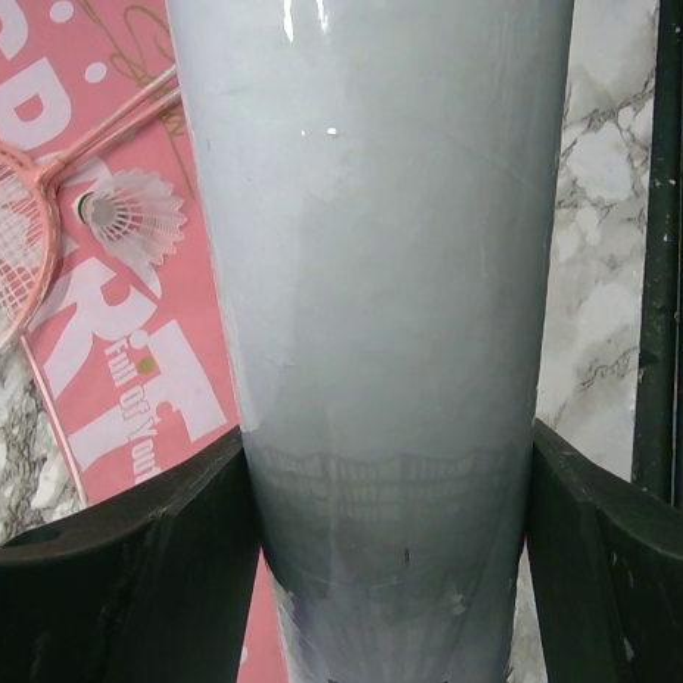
Operator: Order the white shuttlecock near column 131, row 214 and the tube near column 377, row 136 by distance to the camera: which is closest?
Robot: the tube
Operator: Is the white shuttlecock near column 131, row 214 small enough across to fit a 0.03 meters opening?
Robot: no
